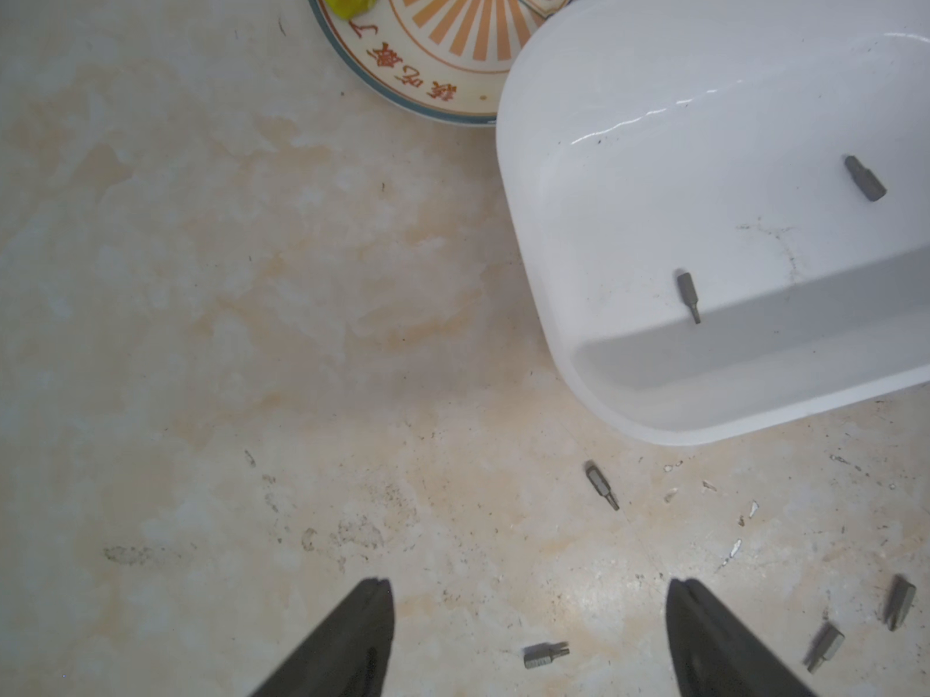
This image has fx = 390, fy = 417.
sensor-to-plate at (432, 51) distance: 21.1 cm
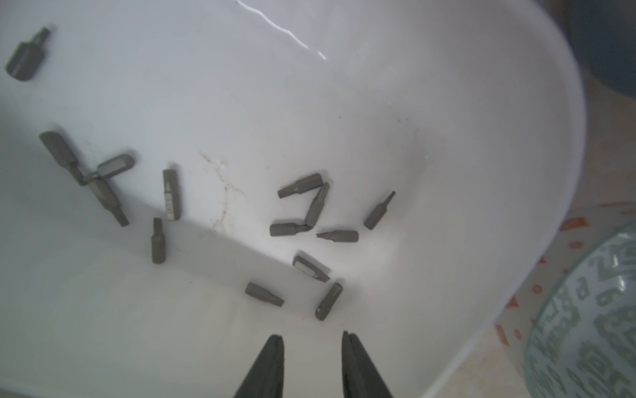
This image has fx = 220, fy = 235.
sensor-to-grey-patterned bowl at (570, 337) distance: 15.1 cm
